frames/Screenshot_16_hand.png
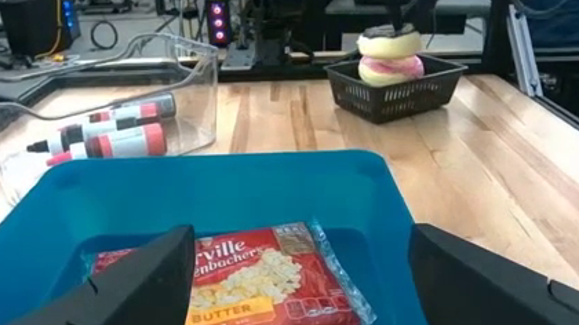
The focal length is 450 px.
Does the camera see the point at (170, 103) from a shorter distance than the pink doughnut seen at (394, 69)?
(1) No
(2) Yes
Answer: 2
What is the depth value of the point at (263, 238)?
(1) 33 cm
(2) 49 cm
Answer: 1
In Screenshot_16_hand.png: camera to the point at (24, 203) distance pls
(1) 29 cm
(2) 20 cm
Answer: 1
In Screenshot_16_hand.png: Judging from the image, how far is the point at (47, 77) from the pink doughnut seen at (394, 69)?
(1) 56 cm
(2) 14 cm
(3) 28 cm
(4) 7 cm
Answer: 1
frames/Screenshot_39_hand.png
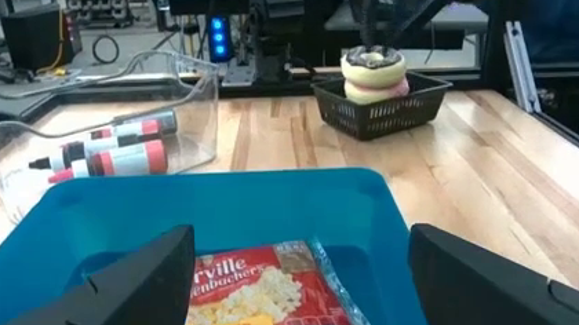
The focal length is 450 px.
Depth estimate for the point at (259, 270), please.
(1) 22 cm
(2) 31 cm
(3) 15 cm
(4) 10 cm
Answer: 2
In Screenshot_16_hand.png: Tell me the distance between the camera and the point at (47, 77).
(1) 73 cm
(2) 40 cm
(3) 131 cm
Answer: 1
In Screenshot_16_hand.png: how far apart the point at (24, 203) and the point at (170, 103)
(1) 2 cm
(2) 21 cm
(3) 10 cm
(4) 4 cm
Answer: 2
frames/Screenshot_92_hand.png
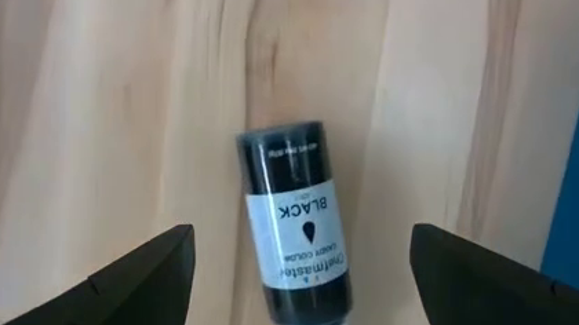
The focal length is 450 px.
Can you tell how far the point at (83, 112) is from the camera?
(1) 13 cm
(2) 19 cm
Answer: 2
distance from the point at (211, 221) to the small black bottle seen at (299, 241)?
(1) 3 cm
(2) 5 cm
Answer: 2
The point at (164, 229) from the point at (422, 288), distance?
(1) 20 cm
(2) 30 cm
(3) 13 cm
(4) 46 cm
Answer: 3
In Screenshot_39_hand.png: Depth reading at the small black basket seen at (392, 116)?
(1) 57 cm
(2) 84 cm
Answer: 1
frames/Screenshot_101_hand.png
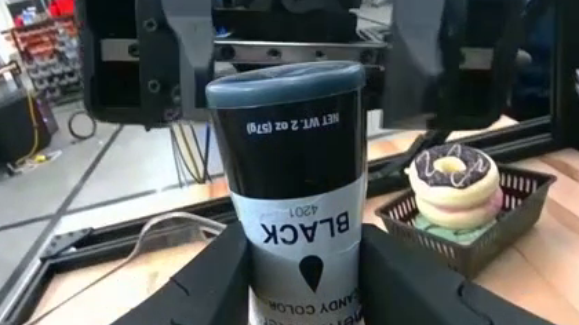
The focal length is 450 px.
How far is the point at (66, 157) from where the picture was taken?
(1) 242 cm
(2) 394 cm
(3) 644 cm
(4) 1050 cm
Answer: 2
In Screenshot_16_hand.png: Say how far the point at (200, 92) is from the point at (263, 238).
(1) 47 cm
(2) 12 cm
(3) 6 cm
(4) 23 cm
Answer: 4
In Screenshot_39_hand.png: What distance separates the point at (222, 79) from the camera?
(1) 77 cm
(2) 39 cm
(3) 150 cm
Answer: 1
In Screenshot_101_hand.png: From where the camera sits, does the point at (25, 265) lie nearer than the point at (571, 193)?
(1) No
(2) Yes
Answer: 1
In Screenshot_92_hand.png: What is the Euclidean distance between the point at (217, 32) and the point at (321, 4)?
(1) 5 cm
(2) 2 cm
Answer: 1
